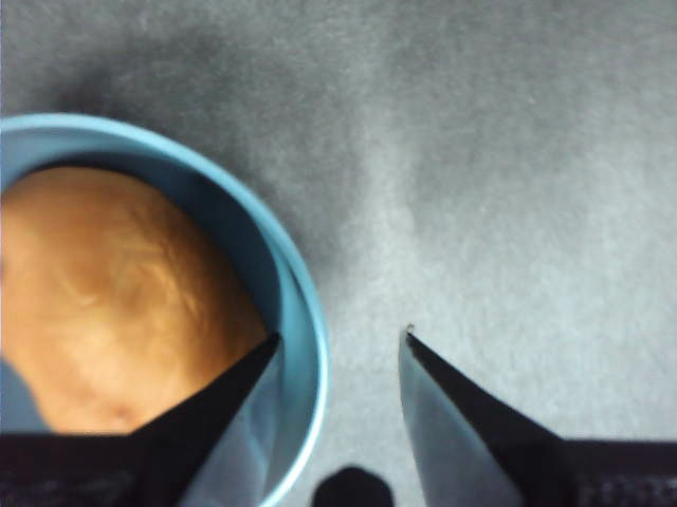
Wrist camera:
the point at (281, 296) camera depth (meters):
0.154
the point at (541, 405) z distance from camera (meters):
0.183
the point at (439, 417) distance from viewpoint (meters):
0.097
the point at (454, 204) camera depth (meters):
0.164
the point at (621, 143) distance from lens (meters):
0.158
Euclidean the point at (360, 377)–the point at (621, 143) (meters):
0.122
